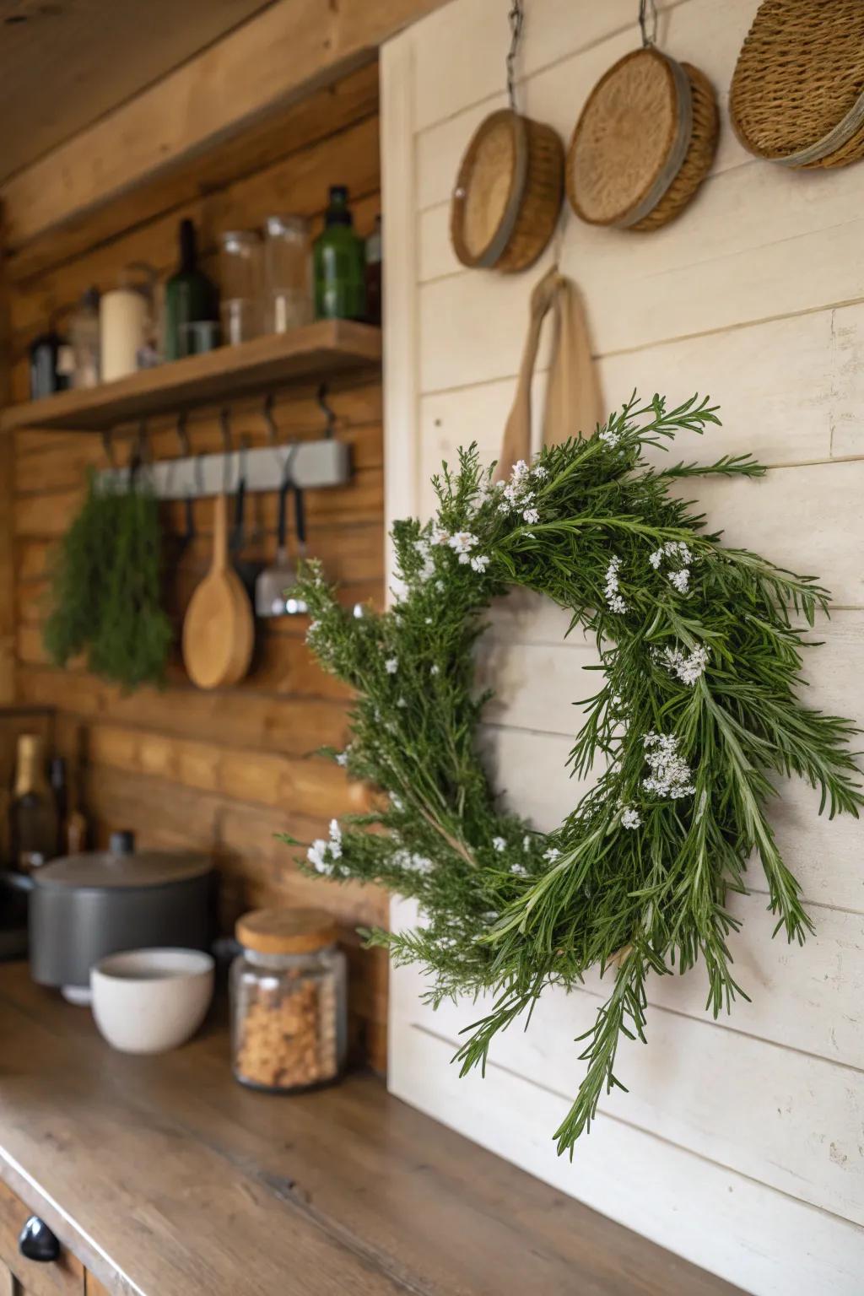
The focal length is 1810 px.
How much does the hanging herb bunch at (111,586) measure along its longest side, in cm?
It comes to about 28.4cm.
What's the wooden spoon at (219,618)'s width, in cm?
Probably around 8.9cm.
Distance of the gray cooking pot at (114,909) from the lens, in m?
The camera is 2.322m from the gray cooking pot at (114,909).
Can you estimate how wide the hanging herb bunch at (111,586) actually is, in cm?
It's about 14.9cm across.
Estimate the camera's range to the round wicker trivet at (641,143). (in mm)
It's 1712mm away.
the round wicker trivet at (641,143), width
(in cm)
The round wicker trivet at (641,143): about 16.7cm.
